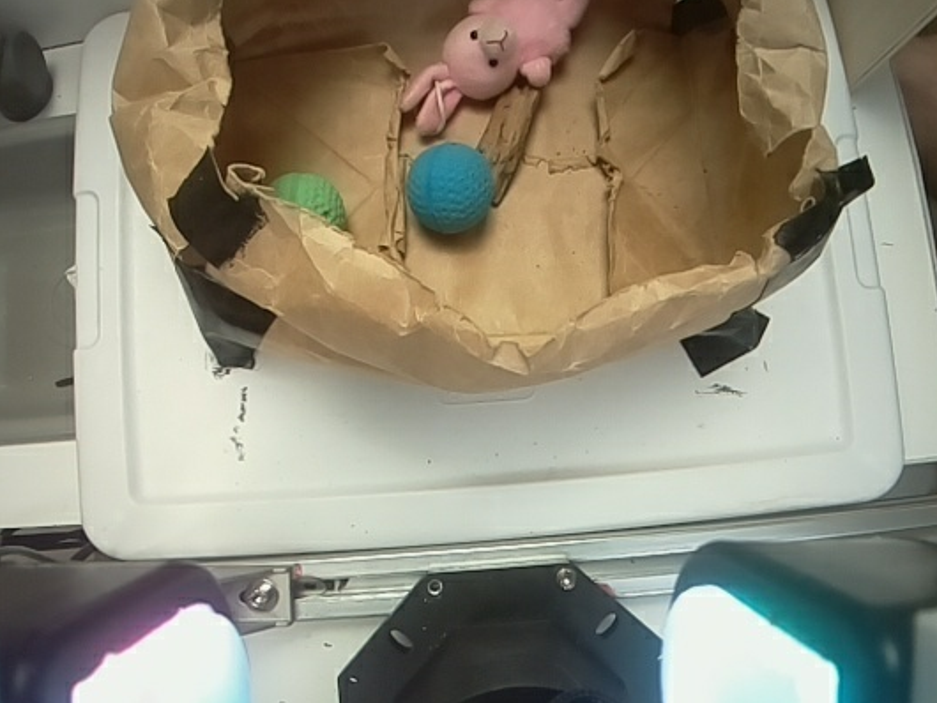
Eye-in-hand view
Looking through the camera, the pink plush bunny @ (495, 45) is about two hundred fifty-two millimetres away.
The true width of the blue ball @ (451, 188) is thirty-nine millimetres.
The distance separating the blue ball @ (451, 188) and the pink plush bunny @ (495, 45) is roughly sixty-nine millimetres.
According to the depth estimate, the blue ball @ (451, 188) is two hundred fifty millimetres from the camera.
